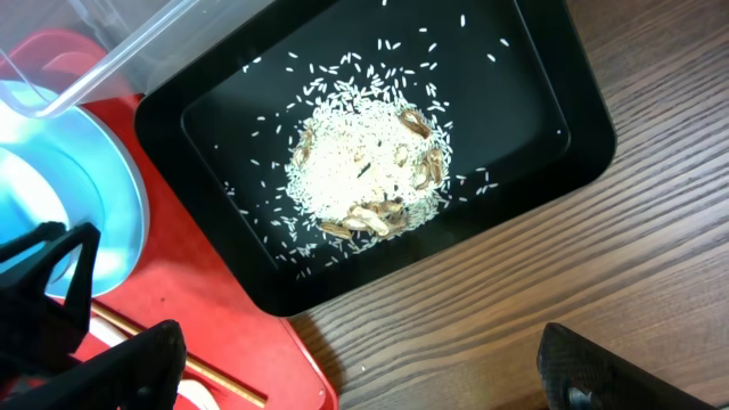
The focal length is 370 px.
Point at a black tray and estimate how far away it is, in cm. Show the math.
Position in the image: (532, 132)
Opposite edges: (184, 203), (574, 30)
Apparent size = √((574 - 184)² + (203 - 30)²) = 427 px
True size ≈ 27.0 cm
Depth = focal length · true size / apparent size = 370 · 27.0 / 427 = 23.4 cm
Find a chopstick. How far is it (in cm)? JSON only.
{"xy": [196, 365], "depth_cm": 35.9}
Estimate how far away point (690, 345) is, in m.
0.299
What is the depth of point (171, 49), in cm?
20.3
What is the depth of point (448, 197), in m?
0.278
